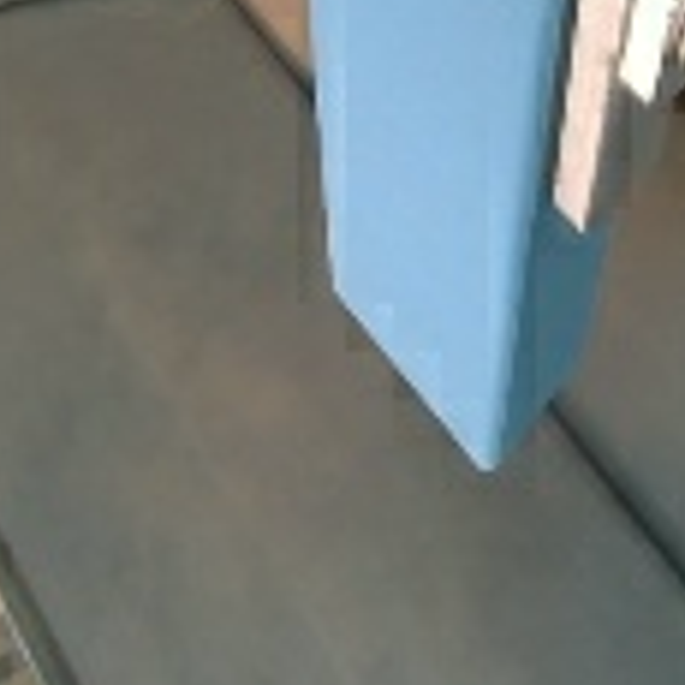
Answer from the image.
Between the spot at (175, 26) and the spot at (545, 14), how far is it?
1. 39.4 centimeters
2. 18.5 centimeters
1. 39.4 centimeters

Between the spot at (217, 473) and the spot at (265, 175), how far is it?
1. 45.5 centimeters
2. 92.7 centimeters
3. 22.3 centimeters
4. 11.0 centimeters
4. 11.0 centimeters

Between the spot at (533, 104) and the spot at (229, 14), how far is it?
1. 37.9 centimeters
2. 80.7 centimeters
1. 37.9 centimeters

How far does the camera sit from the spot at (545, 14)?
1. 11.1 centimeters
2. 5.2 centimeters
1. 11.1 centimeters

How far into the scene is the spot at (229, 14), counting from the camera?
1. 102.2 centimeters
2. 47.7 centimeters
2. 47.7 centimeters

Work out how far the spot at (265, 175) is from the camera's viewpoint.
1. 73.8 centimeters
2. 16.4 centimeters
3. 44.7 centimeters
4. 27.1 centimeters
3. 44.7 centimeters

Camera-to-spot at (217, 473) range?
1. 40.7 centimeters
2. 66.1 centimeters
1. 40.7 centimeters

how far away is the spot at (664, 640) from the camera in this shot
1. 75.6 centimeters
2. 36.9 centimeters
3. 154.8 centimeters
2. 36.9 centimeters

